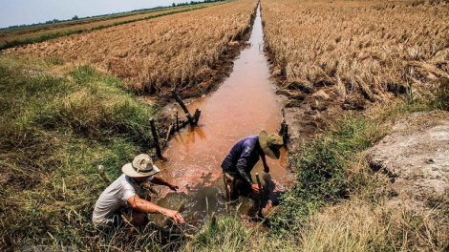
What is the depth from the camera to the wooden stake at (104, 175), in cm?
342.1
